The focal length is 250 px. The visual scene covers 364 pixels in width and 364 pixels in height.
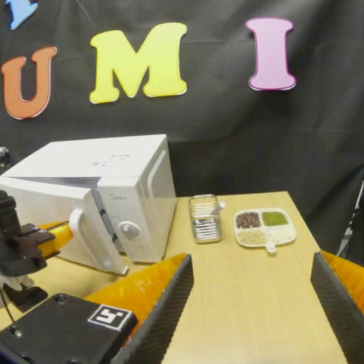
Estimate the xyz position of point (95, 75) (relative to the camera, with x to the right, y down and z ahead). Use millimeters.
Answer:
(-345, -421, 769)

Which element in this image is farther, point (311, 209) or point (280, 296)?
point (311, 209)

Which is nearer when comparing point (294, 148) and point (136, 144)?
point (136, 144)

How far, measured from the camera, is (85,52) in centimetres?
72.0

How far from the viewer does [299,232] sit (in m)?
0.564

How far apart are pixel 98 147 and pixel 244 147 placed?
1.599ft

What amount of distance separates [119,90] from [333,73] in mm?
764

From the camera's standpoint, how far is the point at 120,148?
0.610 meters

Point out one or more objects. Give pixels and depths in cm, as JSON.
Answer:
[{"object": "table", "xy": [242, 339], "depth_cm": 33.0}, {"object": "metal container", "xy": [206, 226], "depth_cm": 60.0}, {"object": "microwave oven", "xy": [129, 178], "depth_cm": 44.2}]

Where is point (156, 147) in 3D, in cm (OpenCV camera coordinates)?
(-6.7, -9.4, 59.0)

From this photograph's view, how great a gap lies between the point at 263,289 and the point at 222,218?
0.294 meters

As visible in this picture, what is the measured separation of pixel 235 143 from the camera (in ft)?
2.654

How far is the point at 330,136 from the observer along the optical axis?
0.731m

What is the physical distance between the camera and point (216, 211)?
21.49 inches

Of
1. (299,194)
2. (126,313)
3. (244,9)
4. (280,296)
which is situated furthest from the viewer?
(299,194)

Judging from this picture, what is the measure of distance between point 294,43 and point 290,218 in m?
0.648

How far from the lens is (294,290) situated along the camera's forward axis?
1.328 feet

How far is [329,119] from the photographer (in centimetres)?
70.5
